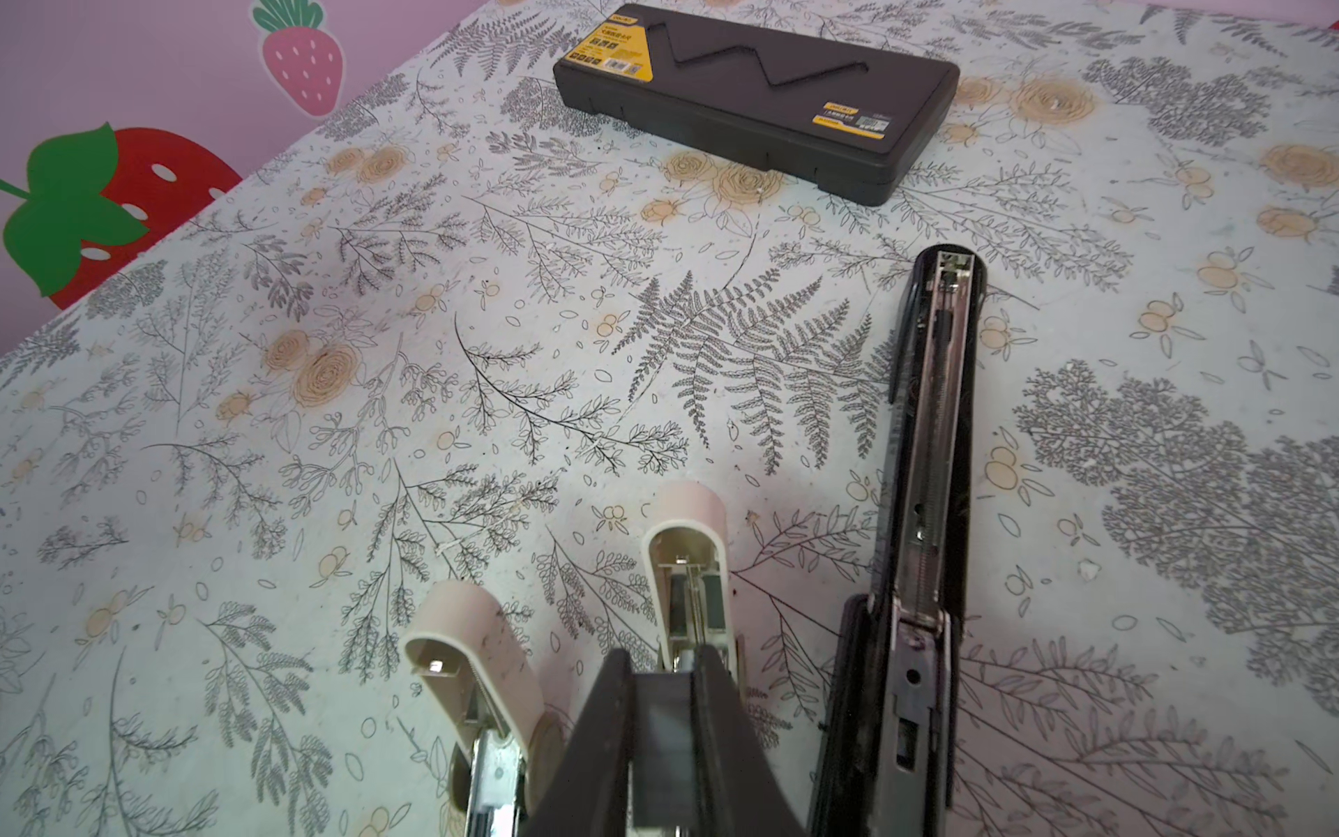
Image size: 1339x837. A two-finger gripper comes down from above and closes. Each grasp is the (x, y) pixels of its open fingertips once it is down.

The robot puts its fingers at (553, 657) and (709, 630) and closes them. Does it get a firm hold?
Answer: No

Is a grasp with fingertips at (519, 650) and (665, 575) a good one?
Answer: No

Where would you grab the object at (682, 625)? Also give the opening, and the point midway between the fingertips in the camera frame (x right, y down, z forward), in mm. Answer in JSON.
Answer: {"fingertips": [[623, 582], [770, 580]], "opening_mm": 44, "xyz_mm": [10, 49, 141]}

